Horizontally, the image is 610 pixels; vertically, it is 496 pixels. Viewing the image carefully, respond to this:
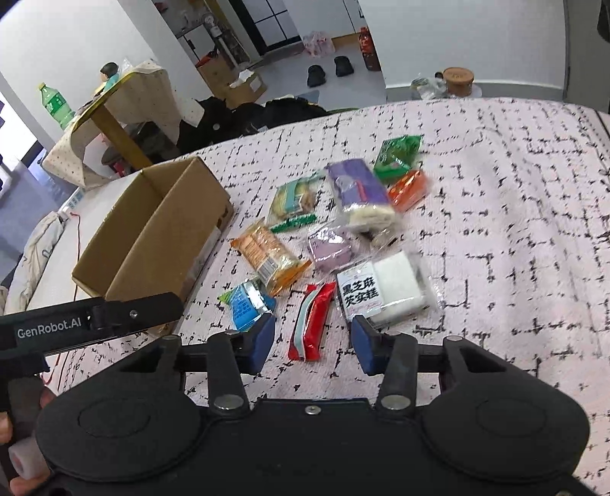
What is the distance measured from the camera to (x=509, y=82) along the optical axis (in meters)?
0.89

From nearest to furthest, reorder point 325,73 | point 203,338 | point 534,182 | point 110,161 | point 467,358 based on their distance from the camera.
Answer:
point 467,358 → point 534,182 → point 203,338 → point 110,161 → point 325,73

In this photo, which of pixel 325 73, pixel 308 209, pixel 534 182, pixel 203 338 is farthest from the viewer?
pixel 325 73

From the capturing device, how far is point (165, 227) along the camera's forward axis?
0.28 m

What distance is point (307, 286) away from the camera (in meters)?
0.26

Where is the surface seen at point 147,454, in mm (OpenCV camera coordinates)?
(-30, 37, 35)

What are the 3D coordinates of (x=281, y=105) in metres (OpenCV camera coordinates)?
(-0.129, -0.608, 1.072)

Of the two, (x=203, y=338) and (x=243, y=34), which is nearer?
(x=203, y=338)

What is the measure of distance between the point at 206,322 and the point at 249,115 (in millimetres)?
1390

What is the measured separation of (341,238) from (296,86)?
1.83m

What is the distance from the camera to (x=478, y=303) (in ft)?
0.62

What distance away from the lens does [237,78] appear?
1.79m

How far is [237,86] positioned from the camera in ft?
5.43

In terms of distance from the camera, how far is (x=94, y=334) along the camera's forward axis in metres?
0.10

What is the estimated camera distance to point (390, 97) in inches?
46.93

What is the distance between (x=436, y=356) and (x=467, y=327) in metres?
0.13

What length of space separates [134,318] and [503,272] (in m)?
0.26

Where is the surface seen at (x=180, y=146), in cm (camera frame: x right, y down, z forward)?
(-67.1, -53.1, 126.2)

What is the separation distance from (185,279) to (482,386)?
12.22 inches

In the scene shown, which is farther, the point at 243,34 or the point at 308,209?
the point at 243,34

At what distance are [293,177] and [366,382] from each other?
27.5 centimetres

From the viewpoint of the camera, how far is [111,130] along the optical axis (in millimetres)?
815
